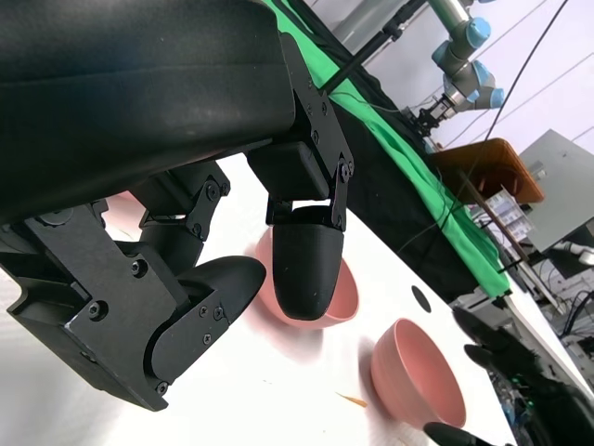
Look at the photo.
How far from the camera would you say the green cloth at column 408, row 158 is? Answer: 37.9 inches.
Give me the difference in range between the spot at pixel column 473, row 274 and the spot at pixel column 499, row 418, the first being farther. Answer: 16.5 inches.
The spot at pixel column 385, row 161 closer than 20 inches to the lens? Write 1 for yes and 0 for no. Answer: 0
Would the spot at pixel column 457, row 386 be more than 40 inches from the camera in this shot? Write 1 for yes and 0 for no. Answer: 0
